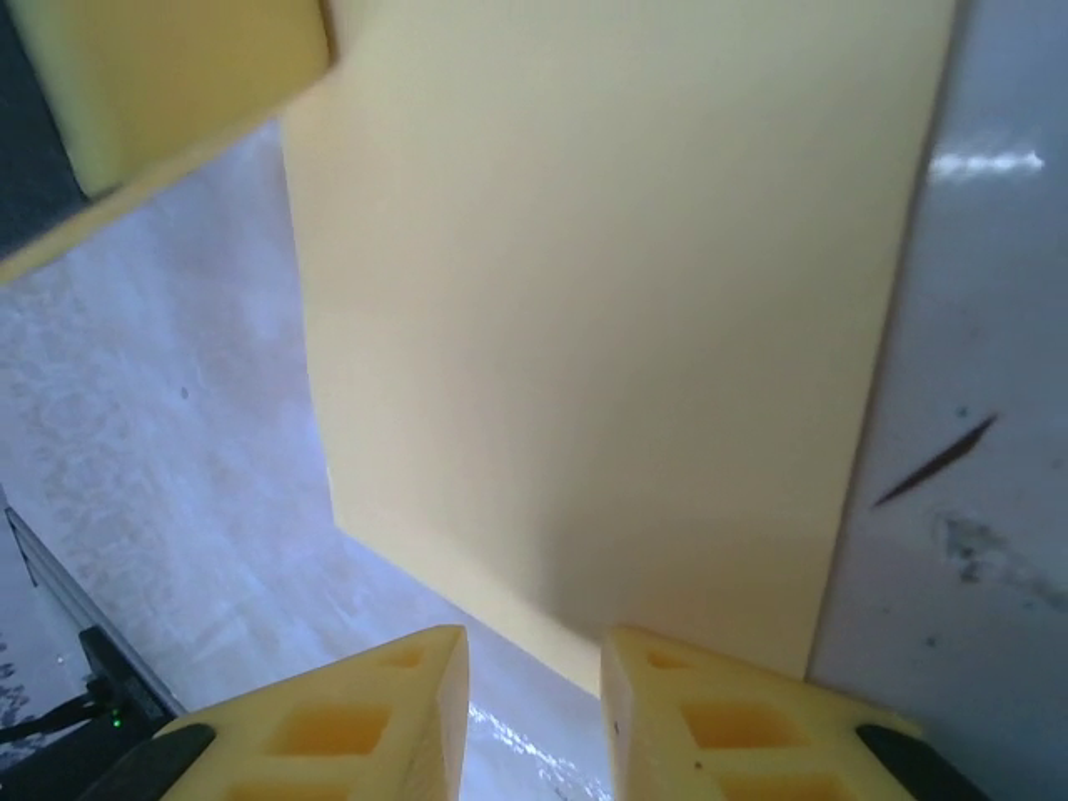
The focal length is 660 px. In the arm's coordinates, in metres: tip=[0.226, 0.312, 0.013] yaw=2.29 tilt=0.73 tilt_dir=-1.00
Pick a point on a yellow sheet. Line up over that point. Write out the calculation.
Yellow sheet: pixel (618, 301)
Spot straight below the gripper: (569, 631)
Error right in the image ≈ 0.007 m
Error up in the image ≈ 0.051 m
Image right, in the arm's axes = (cos(yaw), sin(yaw)) = (cos(2.29), sin(2.29)) = (-0.659, 0.752)
Image up, in the arm's axes = (-sin(yaw), cos(yaw)) = (-0.752, -0.659)
Move = error right * image right + error up * image up = 0.007 * (-0.659, 0.752) + 0.051 * (-0.752, -0.659) = (-0.043, -0.028) m
Target = tip + move = (0.226, 0.312) + (-0.043, -0.028) = (0.183, 0.284) m
Length of the move = sqrt((-0.043)^2 + (-0.028)^2) = 0.051 m
Lined up to begin with (within 0.02 m)? 0.051 >= 0.02, so no
